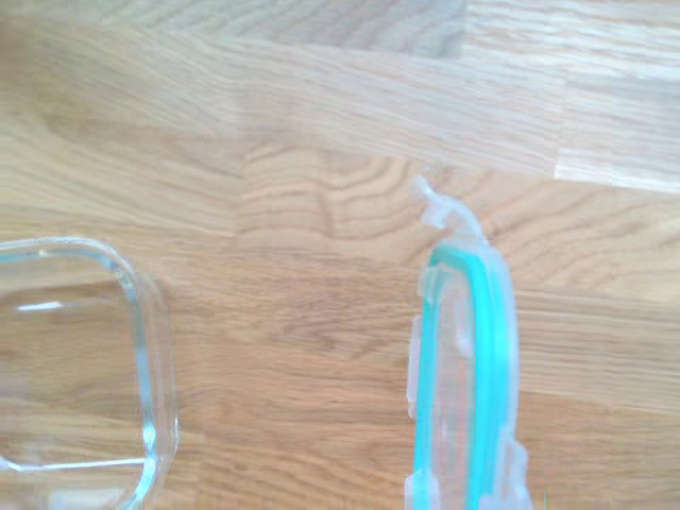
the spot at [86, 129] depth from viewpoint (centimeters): 33.2
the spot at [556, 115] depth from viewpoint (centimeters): 30.0
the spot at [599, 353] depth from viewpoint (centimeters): 29.3
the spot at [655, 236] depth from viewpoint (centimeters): 29.2
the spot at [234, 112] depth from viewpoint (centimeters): 32.1
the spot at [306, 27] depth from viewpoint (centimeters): 31.8
